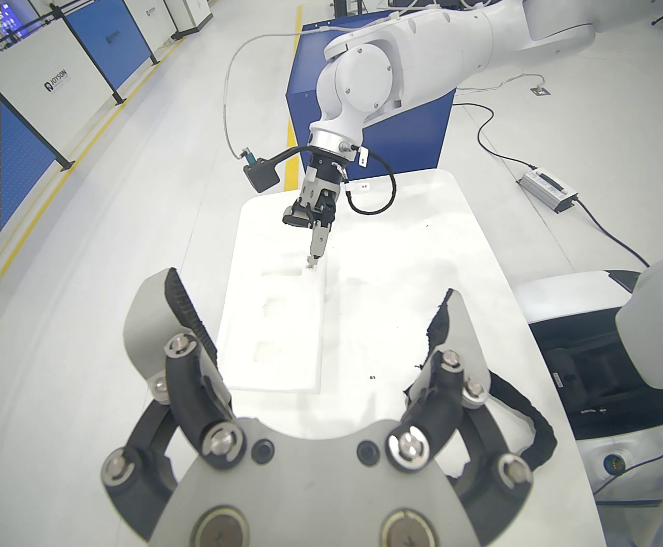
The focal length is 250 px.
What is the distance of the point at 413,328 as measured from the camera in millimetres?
464

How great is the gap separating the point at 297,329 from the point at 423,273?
288mm

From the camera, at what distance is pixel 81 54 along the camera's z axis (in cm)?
261.0

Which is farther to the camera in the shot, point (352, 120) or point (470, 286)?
point (470, 286)

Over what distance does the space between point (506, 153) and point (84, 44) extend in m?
4.707

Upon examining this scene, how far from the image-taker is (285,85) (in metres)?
2.500

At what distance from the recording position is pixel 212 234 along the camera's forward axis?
1.564 metres

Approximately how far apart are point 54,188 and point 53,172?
258 millimetres

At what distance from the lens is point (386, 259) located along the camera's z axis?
0.555 metres

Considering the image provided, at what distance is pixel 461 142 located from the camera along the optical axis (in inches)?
64.48

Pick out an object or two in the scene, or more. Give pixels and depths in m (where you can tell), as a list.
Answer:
- foam tray (274,330): 0.477 m
- blue cabinet (372,130)

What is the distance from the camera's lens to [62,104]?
245.7cm

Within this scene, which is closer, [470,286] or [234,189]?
[470,286]

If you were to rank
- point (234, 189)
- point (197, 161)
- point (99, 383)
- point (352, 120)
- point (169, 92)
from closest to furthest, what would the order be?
point (352, 120) < point (99, 383) < point (234, 189) < point (197, 161) < point (169, 92)

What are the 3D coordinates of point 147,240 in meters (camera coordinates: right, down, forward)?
(-1.158, -0.254, 1.659)

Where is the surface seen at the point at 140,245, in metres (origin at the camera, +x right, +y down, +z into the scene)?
(-1.205, -0.218, 1.645)

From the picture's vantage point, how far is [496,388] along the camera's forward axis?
0.372m

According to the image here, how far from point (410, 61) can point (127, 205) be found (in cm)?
230.7
